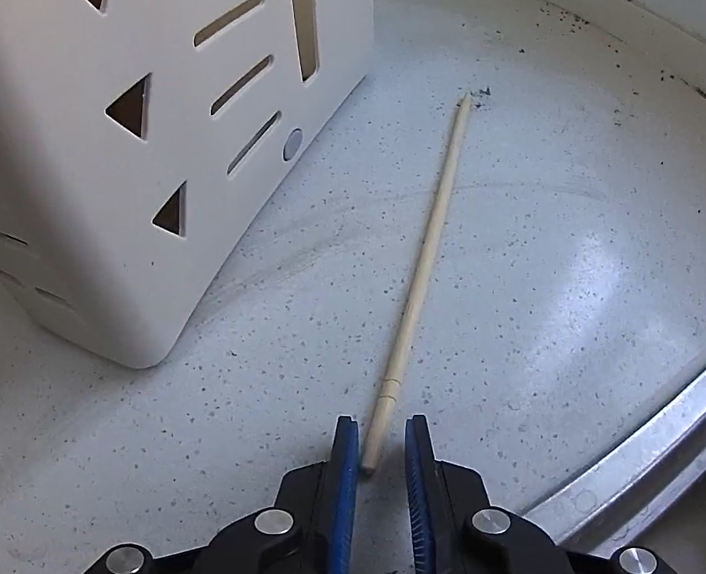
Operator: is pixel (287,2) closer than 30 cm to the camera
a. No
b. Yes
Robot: b
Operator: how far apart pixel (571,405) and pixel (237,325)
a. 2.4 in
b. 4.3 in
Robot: b
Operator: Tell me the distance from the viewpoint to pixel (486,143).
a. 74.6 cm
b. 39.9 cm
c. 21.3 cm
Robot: c
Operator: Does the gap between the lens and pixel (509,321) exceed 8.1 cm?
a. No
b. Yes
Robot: b
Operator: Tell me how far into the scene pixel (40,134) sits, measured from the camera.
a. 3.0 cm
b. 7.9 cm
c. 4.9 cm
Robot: b
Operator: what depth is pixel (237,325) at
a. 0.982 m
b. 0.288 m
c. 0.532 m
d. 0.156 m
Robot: d
